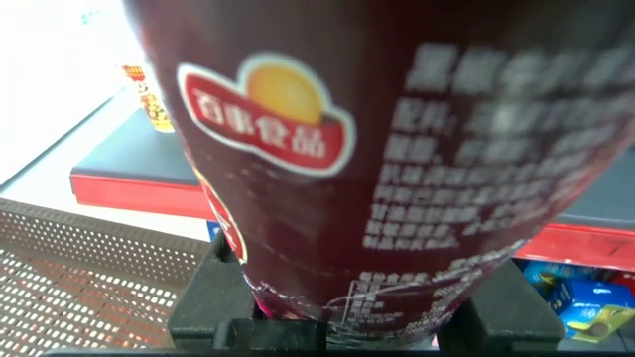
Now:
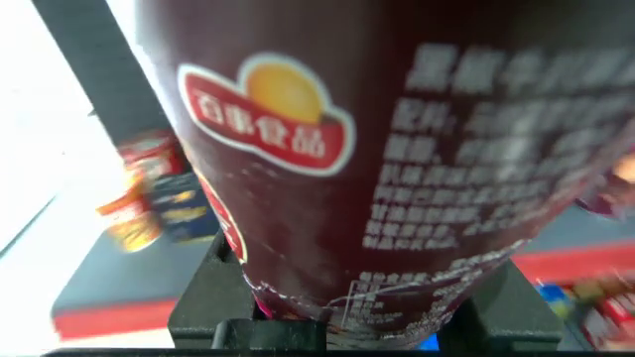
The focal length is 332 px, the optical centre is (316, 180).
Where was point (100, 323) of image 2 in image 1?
[120, 192]
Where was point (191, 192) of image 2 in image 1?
hidden
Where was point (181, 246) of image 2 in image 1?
hidden
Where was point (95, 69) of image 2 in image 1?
out of view
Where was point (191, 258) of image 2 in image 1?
hidden
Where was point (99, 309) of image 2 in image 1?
[120, 177]
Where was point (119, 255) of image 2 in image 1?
[151, 131]
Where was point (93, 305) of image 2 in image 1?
[115, 172]
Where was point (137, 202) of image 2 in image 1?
hidden
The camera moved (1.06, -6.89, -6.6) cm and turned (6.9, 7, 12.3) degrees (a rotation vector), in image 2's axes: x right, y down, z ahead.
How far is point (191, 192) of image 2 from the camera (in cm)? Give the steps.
Same point in image 1: hidden, so can't triangulate
Depth ≈ 42.5 cm
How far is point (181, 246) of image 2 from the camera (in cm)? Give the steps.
Same point in image 1: hidden, so can't triangulate
Depth ≈ 47.8 cm
